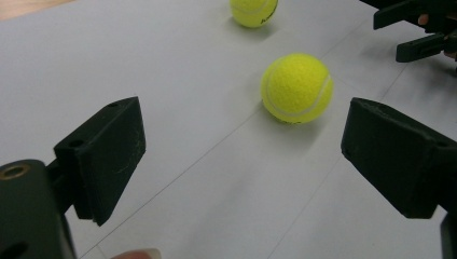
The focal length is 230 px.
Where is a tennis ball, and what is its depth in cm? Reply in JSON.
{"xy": [298, 82], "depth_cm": 19.5}
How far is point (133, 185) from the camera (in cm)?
17.9
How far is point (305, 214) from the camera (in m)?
0.19
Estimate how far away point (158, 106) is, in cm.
22.9
